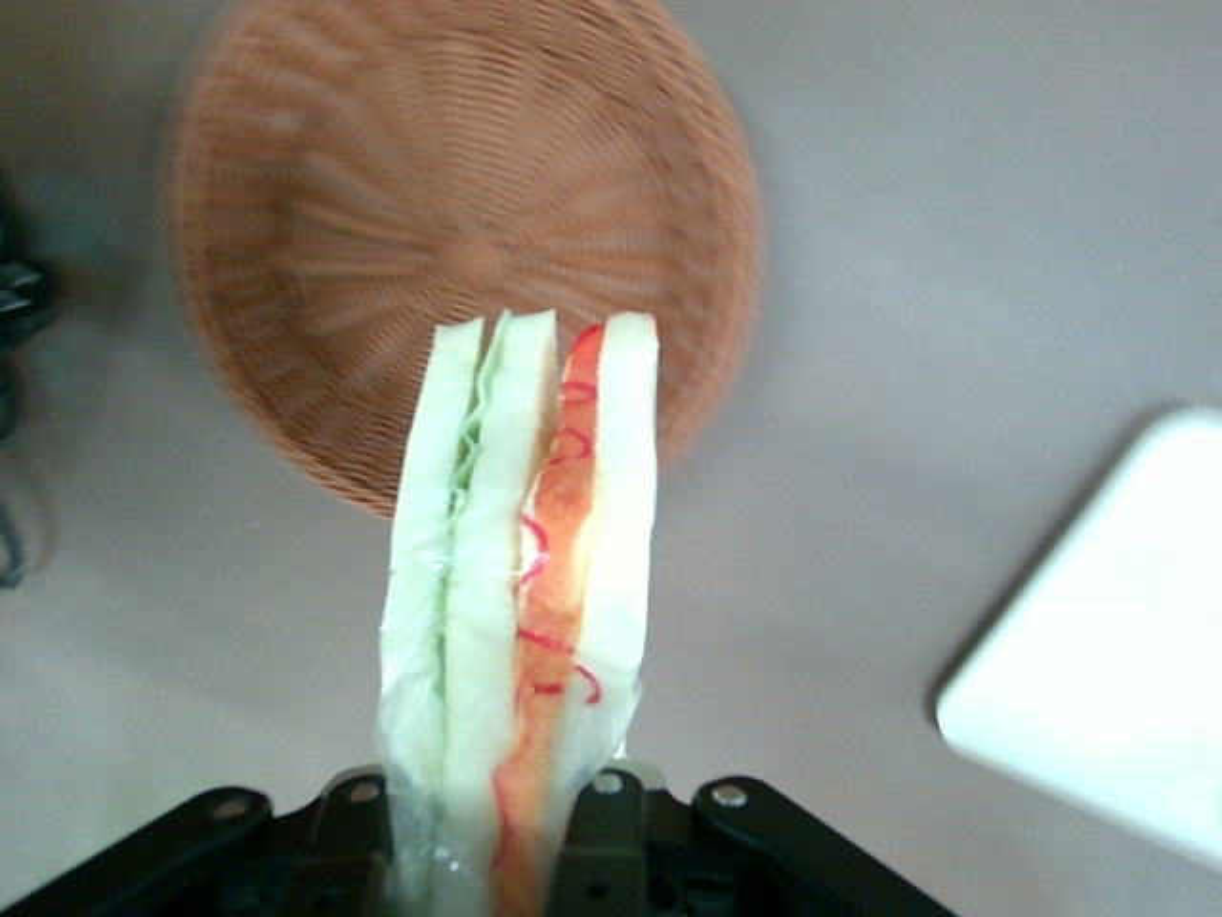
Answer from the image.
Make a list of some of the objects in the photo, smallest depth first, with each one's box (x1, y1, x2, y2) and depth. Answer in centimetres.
1. brown wicker basket: [172, 0, 760, 516]; 39.4 cm
2. black cable: [0, 224, 53, 590]; 40.7 cm

